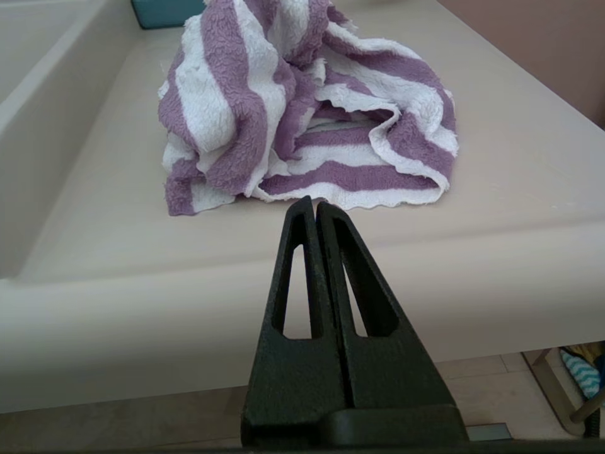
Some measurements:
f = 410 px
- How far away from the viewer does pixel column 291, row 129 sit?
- ~10.1 inches
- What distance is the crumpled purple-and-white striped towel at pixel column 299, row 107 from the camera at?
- ~10.2 inches
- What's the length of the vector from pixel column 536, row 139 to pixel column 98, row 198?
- ~11.9 inches
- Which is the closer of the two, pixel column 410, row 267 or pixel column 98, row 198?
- Pixel column 410, row 267
